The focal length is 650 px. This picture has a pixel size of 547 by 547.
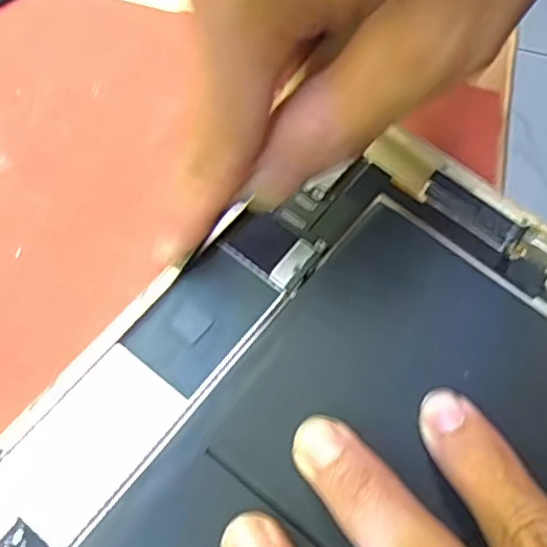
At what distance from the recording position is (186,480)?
16.5 centimetres

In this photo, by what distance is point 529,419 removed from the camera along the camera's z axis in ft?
0.587

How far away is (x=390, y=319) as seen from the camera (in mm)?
191

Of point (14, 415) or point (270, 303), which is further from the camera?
point (270, 303)

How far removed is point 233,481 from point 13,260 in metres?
0.089

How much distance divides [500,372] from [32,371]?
0.422ft

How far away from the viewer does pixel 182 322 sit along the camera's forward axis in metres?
0.182

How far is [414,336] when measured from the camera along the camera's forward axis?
0.620 ft

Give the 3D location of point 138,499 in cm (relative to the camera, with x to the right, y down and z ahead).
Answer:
(-3.4, 5.6, 16.3)

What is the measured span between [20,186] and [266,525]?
0.123 metres

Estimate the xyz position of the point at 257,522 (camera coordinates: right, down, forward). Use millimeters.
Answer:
(-4, 60, 157)

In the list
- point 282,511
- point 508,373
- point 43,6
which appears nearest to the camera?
point 282,511

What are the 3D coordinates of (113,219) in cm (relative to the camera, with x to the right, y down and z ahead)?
(-4.8, -1.6, 19.5)

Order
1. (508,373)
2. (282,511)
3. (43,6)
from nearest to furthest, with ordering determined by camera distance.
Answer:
(282,511)
(508,373)
(43,6)

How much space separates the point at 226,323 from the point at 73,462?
54mm

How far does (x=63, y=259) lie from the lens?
0.189 m

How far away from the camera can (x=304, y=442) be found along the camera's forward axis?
167 mm

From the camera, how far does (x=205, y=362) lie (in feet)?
0.587

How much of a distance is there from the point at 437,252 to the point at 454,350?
32 mm

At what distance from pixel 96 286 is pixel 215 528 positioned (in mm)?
74

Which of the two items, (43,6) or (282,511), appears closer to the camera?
(282,511)

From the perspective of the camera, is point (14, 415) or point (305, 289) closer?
point (14, 415)

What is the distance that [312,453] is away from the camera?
165mm
